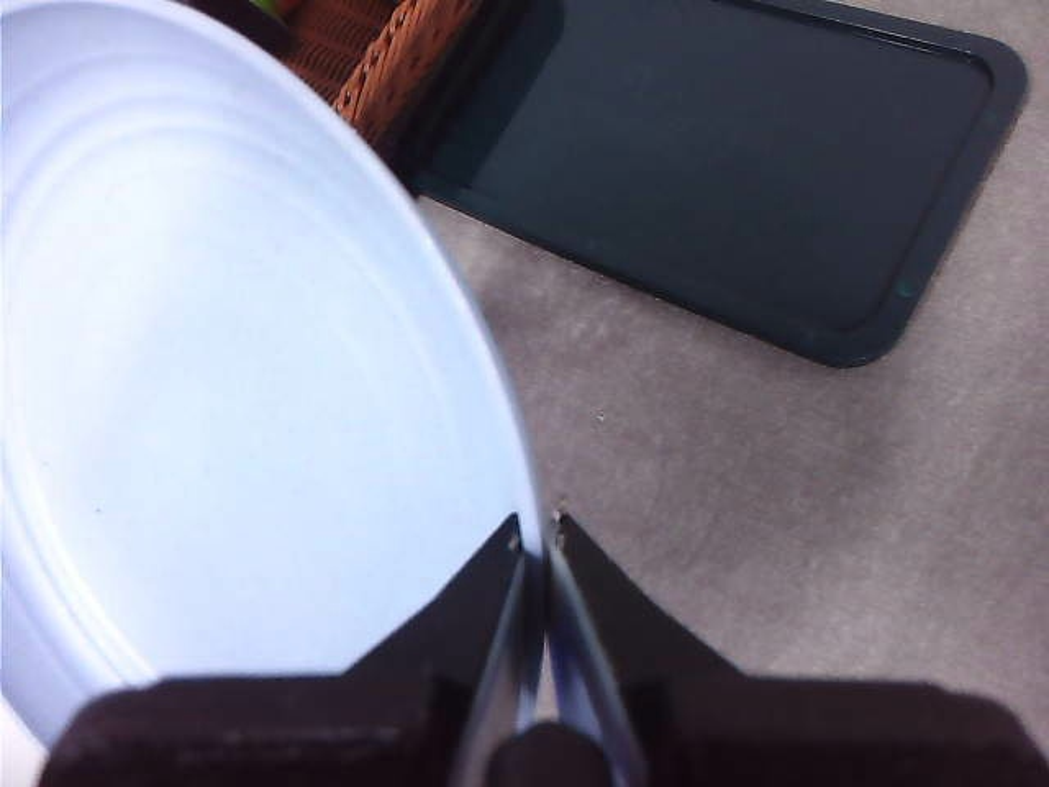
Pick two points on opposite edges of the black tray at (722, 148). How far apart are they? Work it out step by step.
True span ≈ 26.6 cm
Edges: (477, 27), (960, 223)
Span in pixels = sqrt((960 - 477)^2 + (223 - 27)^2) = 521 px
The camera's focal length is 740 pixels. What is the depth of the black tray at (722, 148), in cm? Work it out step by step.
Distance = focal length * true span / span in pixels = 740 * 26.6 / 521 = 37.8 cm
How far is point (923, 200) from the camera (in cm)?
31.8
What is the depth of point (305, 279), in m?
0.152
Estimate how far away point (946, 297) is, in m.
0.308
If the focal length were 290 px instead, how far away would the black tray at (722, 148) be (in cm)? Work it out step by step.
Distance = focal length * true span / span in pixels = 290 * 26.6 / 521 = 14.8 cm
